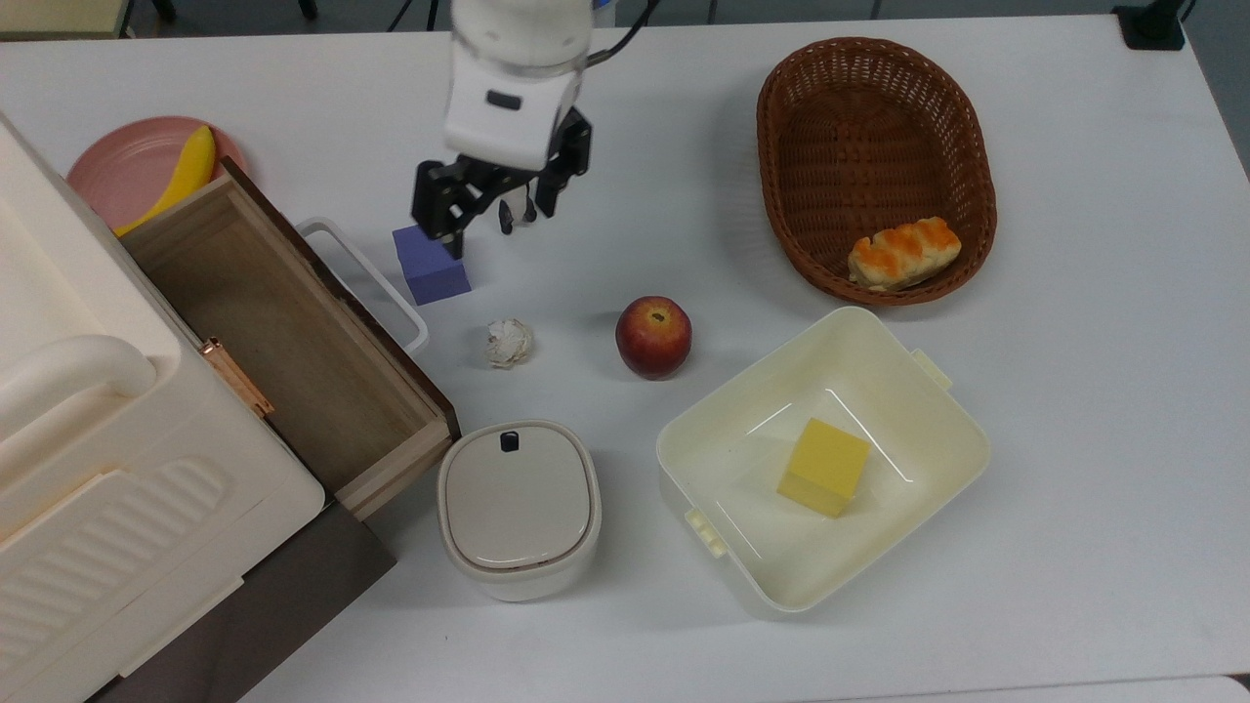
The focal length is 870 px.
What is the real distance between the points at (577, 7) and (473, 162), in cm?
15.6
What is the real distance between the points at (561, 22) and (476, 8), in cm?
5.0
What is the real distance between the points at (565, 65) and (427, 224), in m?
0.175
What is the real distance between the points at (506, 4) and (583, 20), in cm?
5.4
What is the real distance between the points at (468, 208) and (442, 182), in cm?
4.4
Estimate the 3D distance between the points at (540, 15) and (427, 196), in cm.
18.5
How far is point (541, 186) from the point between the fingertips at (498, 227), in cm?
5.0
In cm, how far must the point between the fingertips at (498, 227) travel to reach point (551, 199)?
5.0
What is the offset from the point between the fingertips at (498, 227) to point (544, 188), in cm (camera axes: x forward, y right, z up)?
-0.5, 3.9, 3.2
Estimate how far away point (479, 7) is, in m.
0.502
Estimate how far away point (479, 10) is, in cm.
50.3
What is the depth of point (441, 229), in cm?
65.5
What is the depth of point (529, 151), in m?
0.524
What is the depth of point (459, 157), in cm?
62.8
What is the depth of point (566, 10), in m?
0.497
